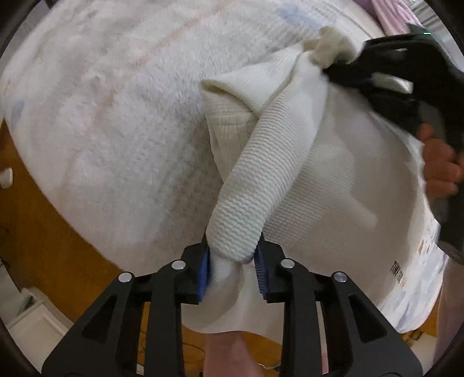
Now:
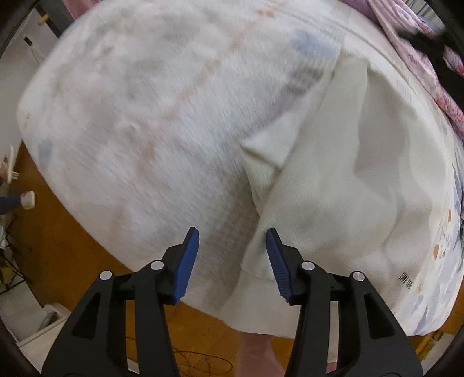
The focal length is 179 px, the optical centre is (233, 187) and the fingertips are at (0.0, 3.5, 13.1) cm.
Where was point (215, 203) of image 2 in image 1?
[168, 152]
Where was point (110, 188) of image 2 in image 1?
[66, 140]
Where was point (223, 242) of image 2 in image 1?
[175, 199]
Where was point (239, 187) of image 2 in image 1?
[198, 134]
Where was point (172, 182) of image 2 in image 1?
[125, 130]
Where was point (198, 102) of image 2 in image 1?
[168, 54]
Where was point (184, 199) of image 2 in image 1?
[135, 147]
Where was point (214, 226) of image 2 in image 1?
[165, 179]
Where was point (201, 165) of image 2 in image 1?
[159, 111]
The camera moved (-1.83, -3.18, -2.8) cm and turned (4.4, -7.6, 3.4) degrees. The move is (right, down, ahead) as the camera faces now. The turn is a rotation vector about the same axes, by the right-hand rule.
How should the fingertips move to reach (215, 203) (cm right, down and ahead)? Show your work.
Match in image 1: (168, 152)
Lens distortion: small
Corrected for the turn = (168, 152) rotated by (-4.4, 7.6, -3.4) degrees = (193, 170)
Disparity in y = 170 - 203 = -33 px
Pixels from centre = 170 - 187 = -17 px
Depth = (focal length * move down - pixels from centre * move ahead) / disparity = (179 * (-3.18) - (-17) * (-2.8)) / (-33) = (-569.22 - 47.6) / (-33) = -616.82 / (-33) = 18.7 cm
Right of the camera = (x - centre x) * depth / focal length = (215 - 233) * 18.7 / 179 = -1.9 cm
Down from the camera = (y - centre y) * depth / focal length = (203 - 187) * 18.7 / 179 = 1.7 cm
Offset = (right, down, depth) - fingertips = (-1.9, 1.7, 18.7) - (0.0, 3.5, 13.1) = (-1.9, -1.8, 5.6) cm
Between the fingers? no
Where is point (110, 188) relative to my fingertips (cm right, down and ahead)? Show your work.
Match in image 1: (66, 140)
Lens distortion: too large to triangulate
Estimated depth: about 17.8 cm
Right of the camera: about -14.8 cm
Down from the camera: about 0.1 cm
Offset = (right, down, depth) - fingertips = (-14.8, 0.1, 17.8) - (0.0, 3.5, 13.1) = (-14.8, -3.4, 4.7) cm
Between the fingers? no
